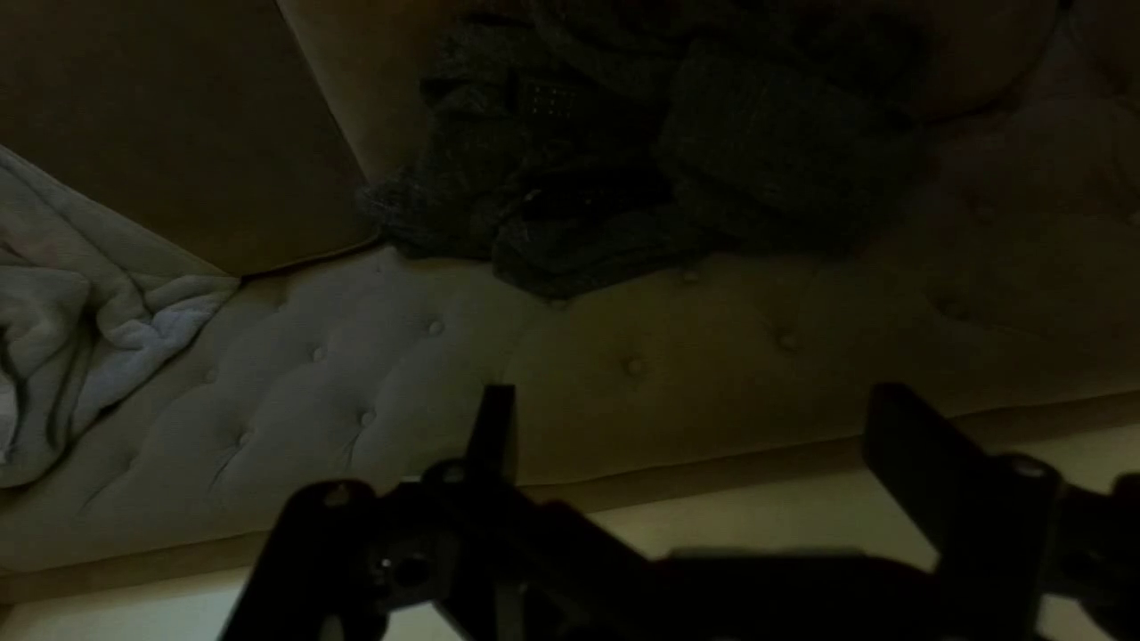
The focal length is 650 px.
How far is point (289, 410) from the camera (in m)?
0.785
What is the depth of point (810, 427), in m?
0.644
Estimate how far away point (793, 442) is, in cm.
66.8
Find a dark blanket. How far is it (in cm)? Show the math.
Location: (679, 130)
Edge pixels: (427, 148), (917, 148)
Span in pixels = 917 - 427 = 490 px
Physical span: about 48.3 cm
Distance from the camera = focal length * physical span / span in pixels = 650 * 48.3 / 490 = 64.1 cm
